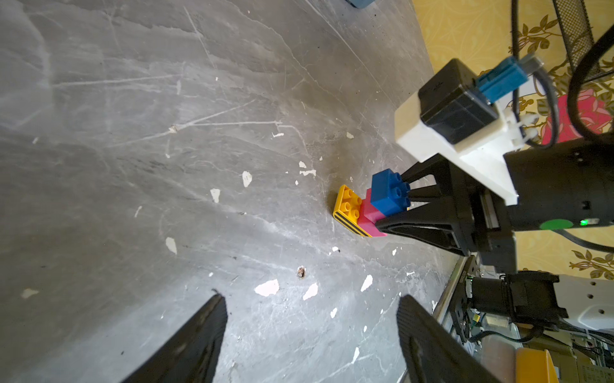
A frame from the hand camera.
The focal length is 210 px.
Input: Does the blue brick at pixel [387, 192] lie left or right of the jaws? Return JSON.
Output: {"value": "right"}
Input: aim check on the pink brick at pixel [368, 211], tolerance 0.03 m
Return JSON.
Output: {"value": false}
